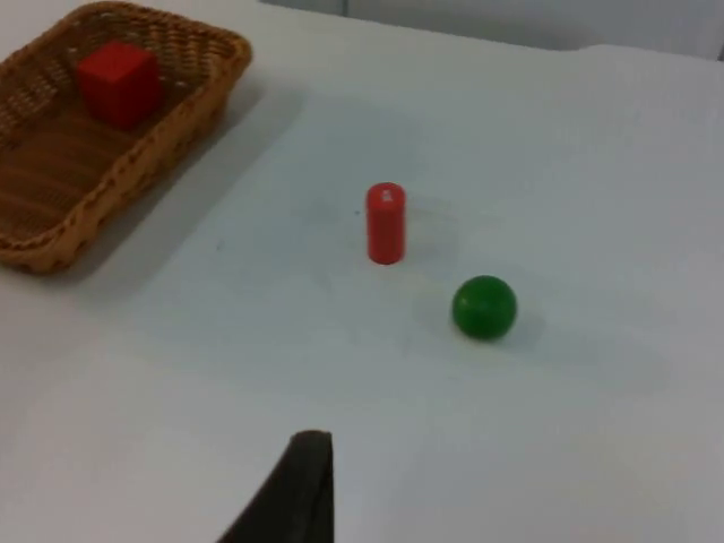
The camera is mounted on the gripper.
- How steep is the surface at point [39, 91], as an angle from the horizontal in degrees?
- 76 degrees
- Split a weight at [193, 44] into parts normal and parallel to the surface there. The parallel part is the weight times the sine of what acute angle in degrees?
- 72 degrees
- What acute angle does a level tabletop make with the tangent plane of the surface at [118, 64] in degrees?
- 2 degrees
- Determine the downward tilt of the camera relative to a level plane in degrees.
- 48 degrees
